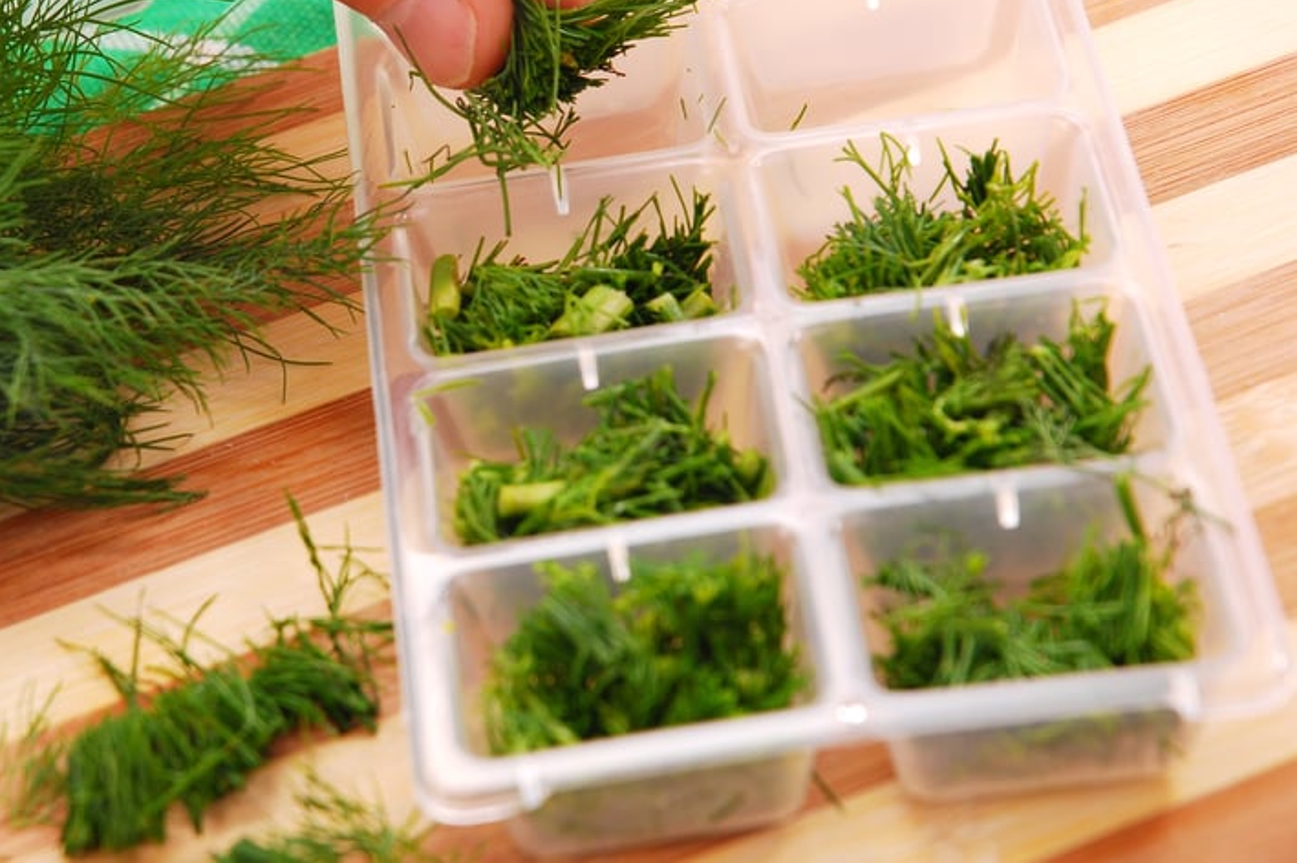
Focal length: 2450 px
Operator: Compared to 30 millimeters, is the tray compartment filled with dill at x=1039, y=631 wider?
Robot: Yep
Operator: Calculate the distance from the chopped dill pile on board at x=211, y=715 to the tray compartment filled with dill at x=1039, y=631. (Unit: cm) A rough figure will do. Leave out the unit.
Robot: 10
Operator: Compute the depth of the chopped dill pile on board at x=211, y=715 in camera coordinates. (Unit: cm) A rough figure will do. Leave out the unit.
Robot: 30
